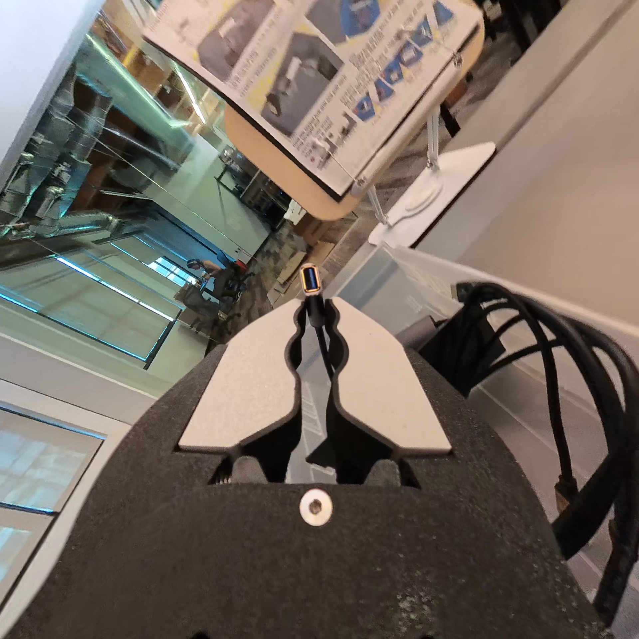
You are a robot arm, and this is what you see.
Query: How far off is the spot at (292, 60) from whoever took this picture?
Options: 0.23 meters | 0.59 meters | 0.94 meters | 0.37 meters
Result: 0.37 meters
Query: How far is the spot at (618, 356) to the spot at (46, 258)?
Options: 10.12 meters | 3.56 meters | 6.00 meters
Result: 6.00 meters
Query: Depth to the spot at (25, 535), please.
Options: 1.80 meters | 3.45 meters
Result: 1.80 meters
Query: Is the spot at (52, 45) in front of the spot at (46, 258), as seen from the camera?
Options: Yes | No
Result: Yes
Query: What distance is the spot at (498, 71) from the camera at?
Options: 1.27 meters | 0.73 meters | 0.41 meters | 2.23 meters
Result: 2.23 meters
